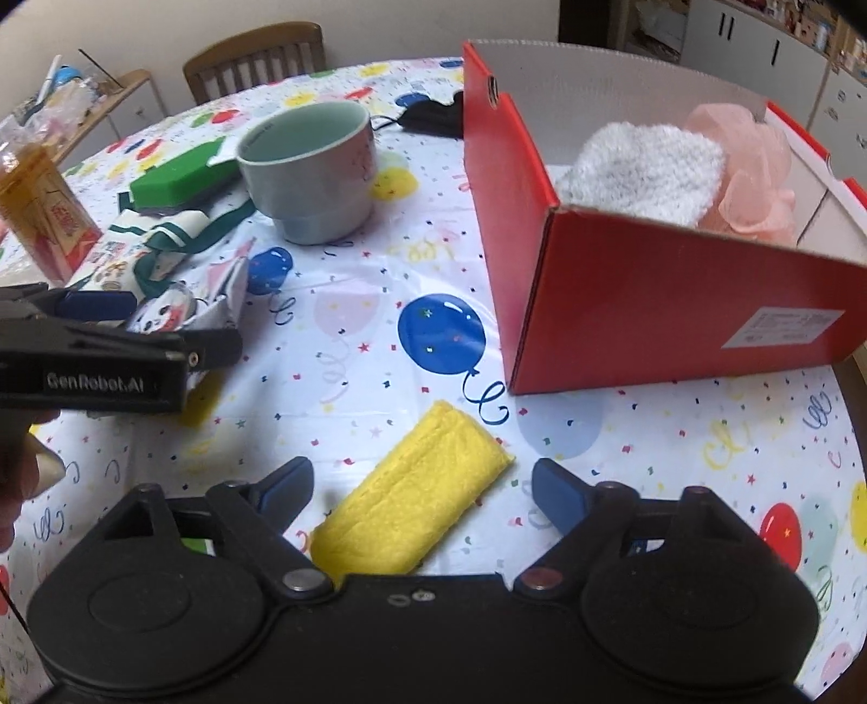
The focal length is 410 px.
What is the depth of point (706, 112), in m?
0.16
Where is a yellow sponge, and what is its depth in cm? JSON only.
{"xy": [428, 480], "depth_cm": 15.0}
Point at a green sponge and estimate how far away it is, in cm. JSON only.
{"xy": [185, 179], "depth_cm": 24.1}
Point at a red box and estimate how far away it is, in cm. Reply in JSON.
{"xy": [600, 299], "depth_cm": 12.2}
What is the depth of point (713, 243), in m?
0.09
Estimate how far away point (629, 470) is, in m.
0.16
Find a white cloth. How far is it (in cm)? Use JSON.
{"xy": [660, 172], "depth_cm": 18.8}
